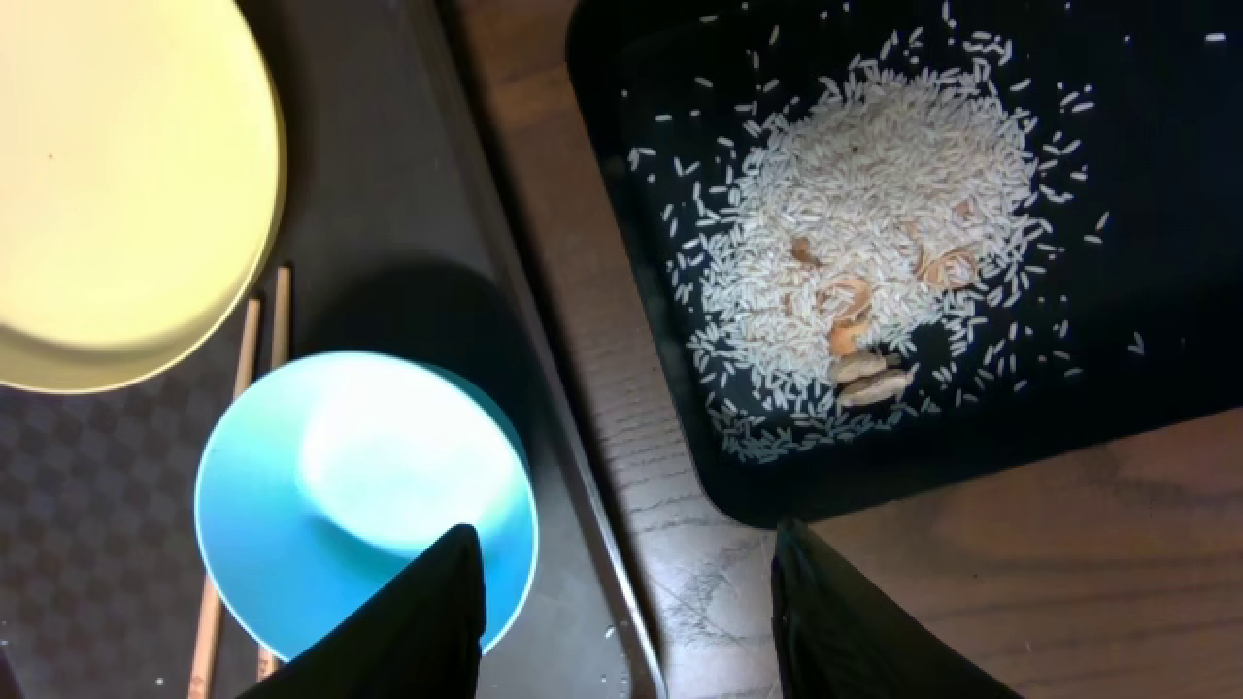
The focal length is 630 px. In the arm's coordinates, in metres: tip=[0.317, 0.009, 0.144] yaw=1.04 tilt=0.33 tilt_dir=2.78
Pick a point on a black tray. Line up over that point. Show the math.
Black tray: at (1150, 284)
Going straight down, the gripper lands at: (641, 395)
Error right in the picture ≈ 0.186 m
Error up in the picture ≈ 0.045 m
Picture right, in the arm's axes = (cos(yaw), sin(yaw)) = (cos(1.04), sin(1.04)) = (0.506, 0.862)
Picture up, in the arm's axes = (-sin(yaw), cos(yaw)) = (-0.862, 0.506)
Move = error right × picture right + error up × picture up = 0.186 × (0.506, 0.862) + 0.045 × (-0.862, 0.506) = (0.055, 0.183) m
Goal = tip + move = (0.317, 0.009) + (0.055, 0.183) = (0.372, 0.192) m
Distance to move = √(0.055² + 0.183²) = 0.191 m
Already lined up (within 0.02 m)? 0.191 ≥ 0.02, so no
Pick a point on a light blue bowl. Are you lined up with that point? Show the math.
Light blue bowl: at (303, 546)
Going straight down, the gripper lands at: (641, 395)
Error right in the picture ≈ -0.134 m
Error up in the picture ≈ -0.060 m
Picture right, in the arm's axes = (cos(yaw), sin(yaw)) = (cos(1.04), sin(1.04)) = (0.506, 0.862)
Picture up, in the arm's axes = (-sin(yaw), cos(yaw)) = (-0.862, 0.506)
Move = error right × picture right + error up × picture up = -0.134 × (0.506, 0.862) + (-0.060) × (-0.862, 0.506) = (-0.016, -0.146) m
Goal = tip + move = (0.317, 0.009) + (-0.016, -0.146) = (0.301, -0.137) m
Distance to move = √((-0.016)² + (-0.146)²) = 0.147 m
Lined up (within 0.02 m)? 0.147 ≥ 0.02, so no
